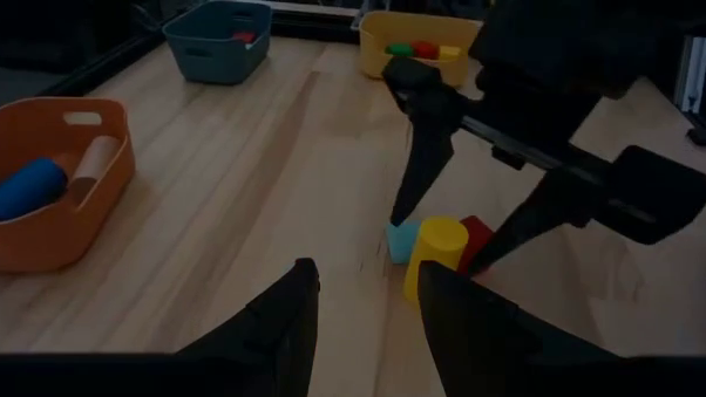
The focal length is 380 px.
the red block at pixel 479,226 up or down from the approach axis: Down.
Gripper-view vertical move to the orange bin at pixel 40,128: Up.
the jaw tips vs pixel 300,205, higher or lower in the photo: Lower.
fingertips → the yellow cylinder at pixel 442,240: 12.2 cm.
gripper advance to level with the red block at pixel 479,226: 15.0 cm.
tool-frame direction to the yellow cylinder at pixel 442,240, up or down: Down.
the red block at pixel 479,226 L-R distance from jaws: Right 8.6 cm.
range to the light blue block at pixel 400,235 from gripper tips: 17.0 cm.
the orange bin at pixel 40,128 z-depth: 32.8 cm.
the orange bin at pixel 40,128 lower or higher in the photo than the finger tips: Higher.
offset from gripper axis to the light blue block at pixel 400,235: Right 3.3 cm, then down 5.3 cm.
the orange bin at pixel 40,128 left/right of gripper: Left.
